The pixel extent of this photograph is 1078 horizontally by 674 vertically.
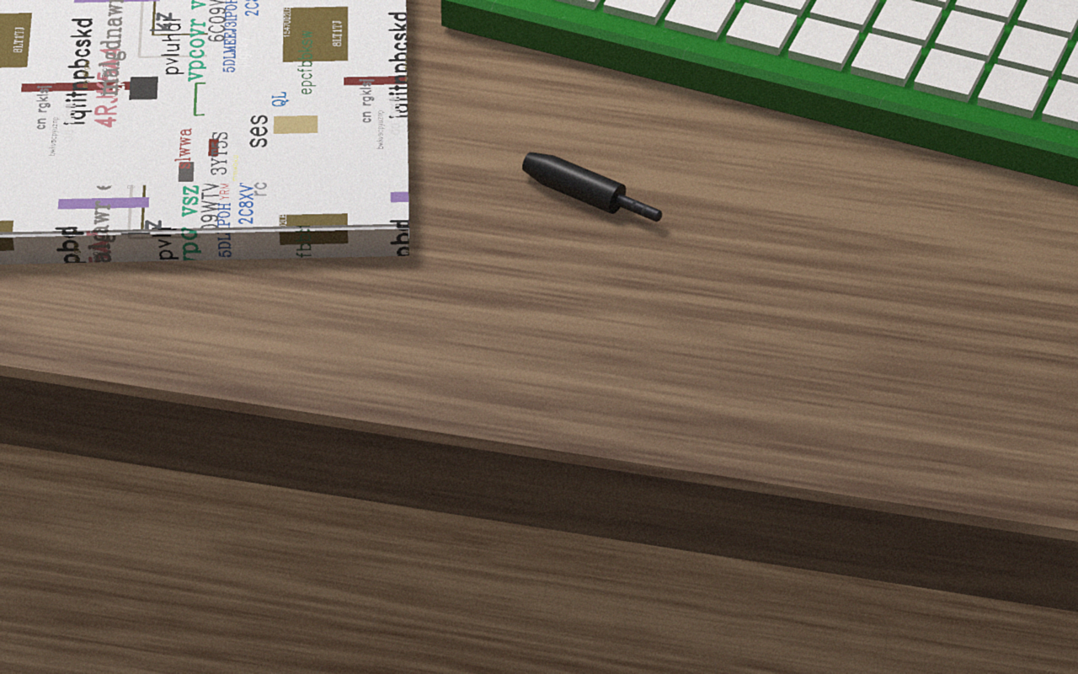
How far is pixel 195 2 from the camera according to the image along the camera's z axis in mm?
1263

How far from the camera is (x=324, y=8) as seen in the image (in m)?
1.261

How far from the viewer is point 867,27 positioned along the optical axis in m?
1.250

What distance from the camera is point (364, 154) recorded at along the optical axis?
3.977 ft

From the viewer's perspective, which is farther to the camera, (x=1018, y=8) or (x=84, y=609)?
(x=84, y=609)

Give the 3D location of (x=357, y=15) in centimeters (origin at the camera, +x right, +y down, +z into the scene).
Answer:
(-5.3, -9.4, 125.9)

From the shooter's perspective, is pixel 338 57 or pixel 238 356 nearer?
pixel 238 356

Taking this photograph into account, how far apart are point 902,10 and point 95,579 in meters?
0.995

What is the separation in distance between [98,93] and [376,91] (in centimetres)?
7.9

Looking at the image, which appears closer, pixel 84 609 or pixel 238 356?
pixel 238 356

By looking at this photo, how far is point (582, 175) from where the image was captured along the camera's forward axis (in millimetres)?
1209

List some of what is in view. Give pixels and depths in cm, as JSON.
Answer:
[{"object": "plug", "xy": [584, 184], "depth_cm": 120.8}]

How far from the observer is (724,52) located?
1.241 m

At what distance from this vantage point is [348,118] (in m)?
1.224

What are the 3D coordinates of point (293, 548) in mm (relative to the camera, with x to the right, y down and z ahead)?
(-124, 107, 2181)

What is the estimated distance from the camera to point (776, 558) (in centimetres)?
114.7

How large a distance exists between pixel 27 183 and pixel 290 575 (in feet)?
3.206

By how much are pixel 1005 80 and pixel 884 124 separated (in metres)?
0.037
